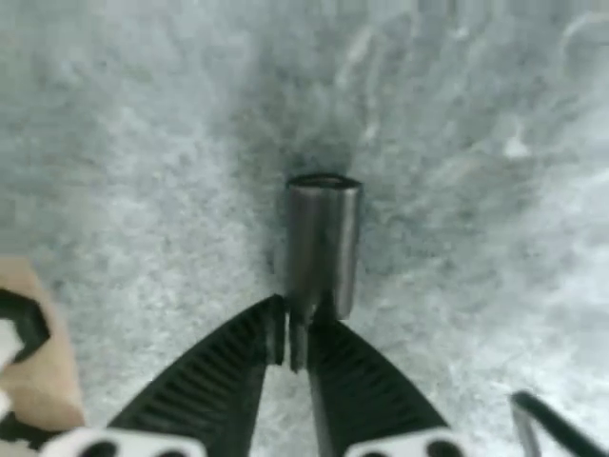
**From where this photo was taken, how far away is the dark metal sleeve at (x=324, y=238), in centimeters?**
11.5 centimeters

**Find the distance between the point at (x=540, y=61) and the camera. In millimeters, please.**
105 millimeters

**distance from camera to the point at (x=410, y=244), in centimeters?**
12.4 centimeters

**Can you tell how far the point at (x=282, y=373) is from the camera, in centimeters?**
14.4 centimeters

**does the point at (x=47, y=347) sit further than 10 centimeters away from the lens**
yes

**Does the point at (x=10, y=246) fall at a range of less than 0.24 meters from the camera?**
yes

